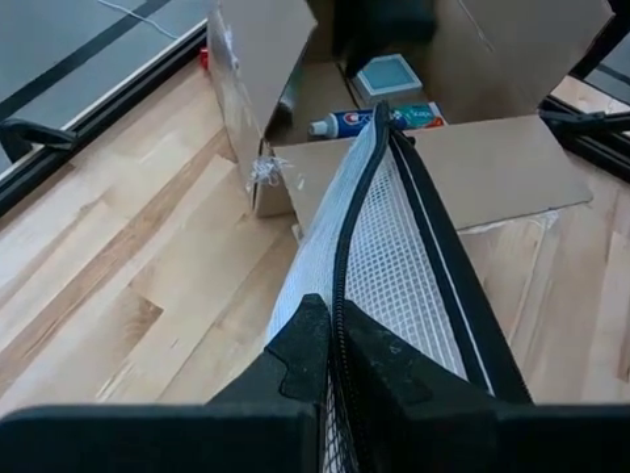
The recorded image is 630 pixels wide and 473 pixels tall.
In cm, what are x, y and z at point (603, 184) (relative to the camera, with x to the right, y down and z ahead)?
(41.9, -7.5, 64.1)

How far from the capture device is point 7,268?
1.290 ft

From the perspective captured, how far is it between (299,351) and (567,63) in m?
0.457

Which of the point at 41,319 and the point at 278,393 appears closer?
the point at 278,393

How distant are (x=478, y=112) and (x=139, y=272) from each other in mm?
438

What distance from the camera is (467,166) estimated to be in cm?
40.9

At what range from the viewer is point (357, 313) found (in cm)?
9.5

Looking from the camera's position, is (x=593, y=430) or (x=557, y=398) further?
(x=557, y=398)

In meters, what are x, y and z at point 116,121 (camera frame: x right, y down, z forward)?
(-0.243, -0.140, 0.505)

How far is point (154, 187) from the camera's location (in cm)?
47.3

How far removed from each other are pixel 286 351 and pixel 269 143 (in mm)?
322

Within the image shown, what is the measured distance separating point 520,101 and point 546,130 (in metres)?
0.043

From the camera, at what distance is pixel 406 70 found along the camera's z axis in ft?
1.977

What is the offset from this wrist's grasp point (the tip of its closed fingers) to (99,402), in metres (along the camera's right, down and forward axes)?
(-0.194, 0.126, 0.250)

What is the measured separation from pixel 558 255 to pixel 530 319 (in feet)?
0.361

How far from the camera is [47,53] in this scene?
1.678 meters

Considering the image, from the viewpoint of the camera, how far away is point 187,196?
18.75 inches

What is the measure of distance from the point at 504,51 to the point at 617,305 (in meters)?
0.335

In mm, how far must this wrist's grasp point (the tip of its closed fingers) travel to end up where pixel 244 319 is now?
329

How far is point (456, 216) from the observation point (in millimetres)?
377

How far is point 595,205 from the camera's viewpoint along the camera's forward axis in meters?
0.616

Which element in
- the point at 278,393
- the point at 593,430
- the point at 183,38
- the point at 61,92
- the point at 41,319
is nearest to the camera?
the point at 593,430

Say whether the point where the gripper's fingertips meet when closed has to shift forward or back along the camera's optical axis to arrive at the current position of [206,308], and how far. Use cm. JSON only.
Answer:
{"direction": "forward", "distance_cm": 31.0}

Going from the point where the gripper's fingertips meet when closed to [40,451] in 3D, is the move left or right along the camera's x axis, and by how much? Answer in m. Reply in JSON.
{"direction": "left", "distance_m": 0.026}

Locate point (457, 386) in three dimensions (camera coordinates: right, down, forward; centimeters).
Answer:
(2.1, 2.2, 6.4)

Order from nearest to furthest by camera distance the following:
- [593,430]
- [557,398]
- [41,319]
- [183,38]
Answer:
[593,430], [41,319], [557,398], [183,38]

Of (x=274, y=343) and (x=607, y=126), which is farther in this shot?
(x=607, y=126)
